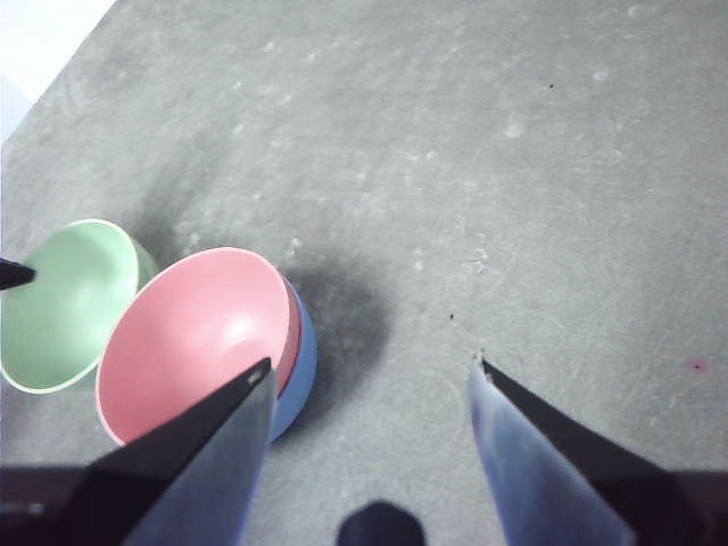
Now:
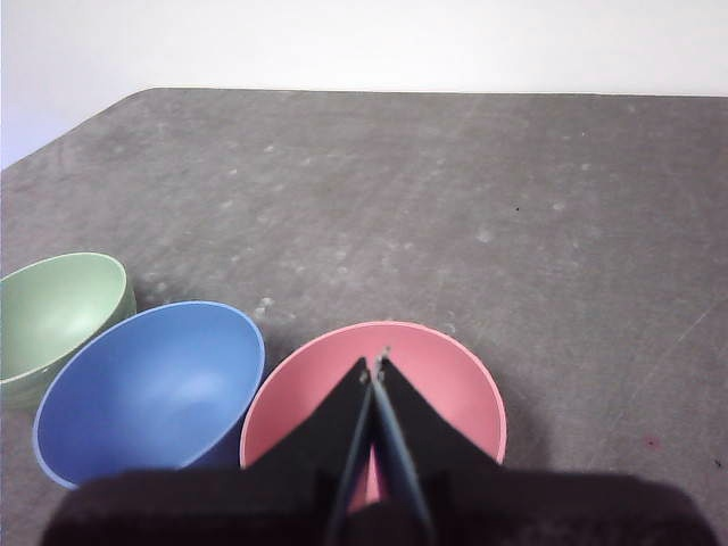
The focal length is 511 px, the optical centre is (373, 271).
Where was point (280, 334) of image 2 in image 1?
[312, 280]
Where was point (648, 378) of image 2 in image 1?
[698, 291]
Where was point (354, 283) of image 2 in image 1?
[378, 211]
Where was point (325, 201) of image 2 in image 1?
[337, 110]
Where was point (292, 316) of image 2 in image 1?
[321, 258]
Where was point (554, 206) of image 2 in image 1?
[594, 75]
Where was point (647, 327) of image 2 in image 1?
[700, 227]
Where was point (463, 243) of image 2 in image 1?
[490, 144]
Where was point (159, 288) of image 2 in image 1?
[193, 240]
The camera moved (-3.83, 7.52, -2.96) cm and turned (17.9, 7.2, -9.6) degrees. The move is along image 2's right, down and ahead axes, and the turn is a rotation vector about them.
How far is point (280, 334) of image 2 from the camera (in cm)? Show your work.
In image 1: (312, 280)
Lens distortion: small
With the camera's turn undone = (312, 280) rotated by (-17.9, -7.2, 9.6) degrees = (225, 431)
Shift in y = 431 - 334 = 97 px
Pixels from centre = 431 - 271 = 160 px
Depth = (focal length × move down - pixels from centre × move ahead) / shift = (511 × 7.52 - 160 × (-2.96)) / 97 = (3842.72 - (-473.6)) / 97 = 4316.32 / 97 = 44.5 cm
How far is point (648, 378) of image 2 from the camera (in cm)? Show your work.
In image 1: (698, 291)
Lens distortion: small
With the camera's turn undone = (698, 291) rotated by (-17.9, -7.2, 9.6) degrees = (614, 501)
Shift in y = 501 - 378 = 123 px
Pixels from centre = 501 - 271 = 230 px
Depth = (focal length × move down - pixels from centre × move ahead) / shift = (511 × 7.52 - 230 × (-2.96)) / 123 = (3842.72 - (-680.8)) / 123 = 4523.52 / 123 = 36.8 cm
